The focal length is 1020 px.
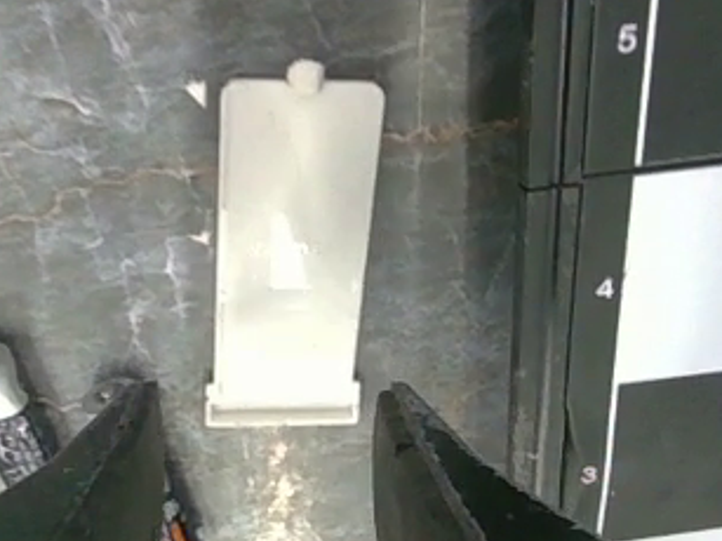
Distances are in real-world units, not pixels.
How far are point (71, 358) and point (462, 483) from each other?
0.281 feet

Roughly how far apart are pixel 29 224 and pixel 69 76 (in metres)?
0.025

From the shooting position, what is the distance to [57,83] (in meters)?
0.142

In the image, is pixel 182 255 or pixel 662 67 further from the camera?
pixel 182 255

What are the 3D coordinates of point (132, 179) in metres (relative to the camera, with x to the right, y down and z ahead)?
(-0.035, -0.014, 0.151)

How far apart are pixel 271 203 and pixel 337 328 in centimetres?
2.6

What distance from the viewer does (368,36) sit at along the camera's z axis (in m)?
0.146

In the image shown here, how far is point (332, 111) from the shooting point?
15.0 cm

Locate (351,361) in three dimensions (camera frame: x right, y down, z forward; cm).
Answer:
(-0.2, 1.6, 17.4)

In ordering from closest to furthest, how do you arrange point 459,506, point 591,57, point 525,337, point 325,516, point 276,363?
point 459,506 → point 591,57 → point 525,337 → point 276,363 → point 325,516

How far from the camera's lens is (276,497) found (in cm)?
18.9

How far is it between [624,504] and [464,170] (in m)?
0.063

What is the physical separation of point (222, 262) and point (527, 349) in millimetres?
49

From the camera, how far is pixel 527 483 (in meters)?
0.166

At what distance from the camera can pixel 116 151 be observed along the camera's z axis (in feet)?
0.488

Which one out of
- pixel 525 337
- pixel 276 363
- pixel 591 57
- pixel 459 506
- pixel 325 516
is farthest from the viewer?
pixel 325 516

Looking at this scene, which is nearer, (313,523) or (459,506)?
(459,506)

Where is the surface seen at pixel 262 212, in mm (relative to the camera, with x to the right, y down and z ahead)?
(-16, -9, 157)

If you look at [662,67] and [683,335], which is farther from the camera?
[683,335]

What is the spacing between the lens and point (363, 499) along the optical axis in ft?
0.632

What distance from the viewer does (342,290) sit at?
16.6 centimetres

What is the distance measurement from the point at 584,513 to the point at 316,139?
77 millimetres

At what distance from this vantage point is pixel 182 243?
0.158m
